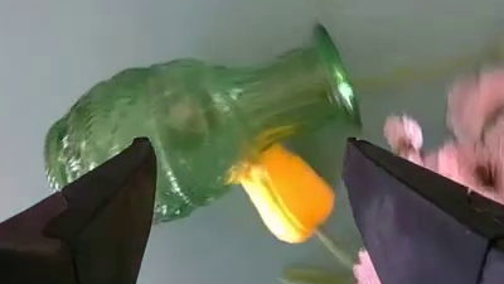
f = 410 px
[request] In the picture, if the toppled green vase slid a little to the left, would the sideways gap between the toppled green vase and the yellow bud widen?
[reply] Yes.
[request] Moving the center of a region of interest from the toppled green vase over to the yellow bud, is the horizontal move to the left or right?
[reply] Right.
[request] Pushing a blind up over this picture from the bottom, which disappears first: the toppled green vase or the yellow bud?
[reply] The yellow bud.
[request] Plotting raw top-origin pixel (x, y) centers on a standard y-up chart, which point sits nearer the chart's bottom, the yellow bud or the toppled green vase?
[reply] The toppled green vase.
